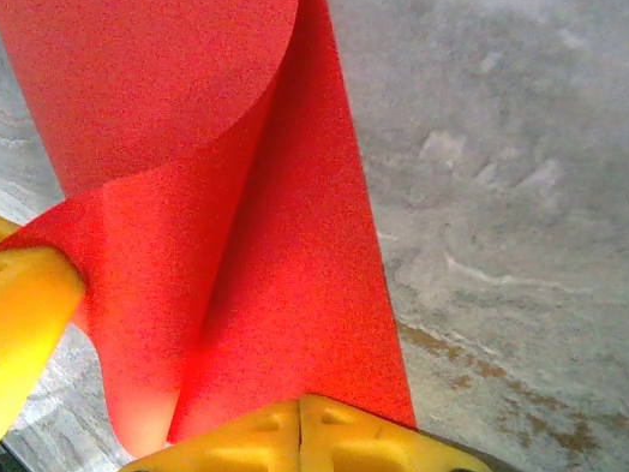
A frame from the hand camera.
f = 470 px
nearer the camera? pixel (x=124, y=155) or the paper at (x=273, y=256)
The paper at (x=273, y=256)
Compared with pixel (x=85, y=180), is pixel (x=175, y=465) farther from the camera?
No
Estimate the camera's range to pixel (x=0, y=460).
~16 in
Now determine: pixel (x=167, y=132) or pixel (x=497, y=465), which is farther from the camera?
Pixel (x=167, y=132)
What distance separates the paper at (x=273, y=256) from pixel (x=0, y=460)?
~18 in
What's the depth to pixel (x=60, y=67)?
~4 in
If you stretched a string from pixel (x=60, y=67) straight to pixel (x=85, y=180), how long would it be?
~1 in
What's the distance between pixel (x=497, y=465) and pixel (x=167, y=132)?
~3 in
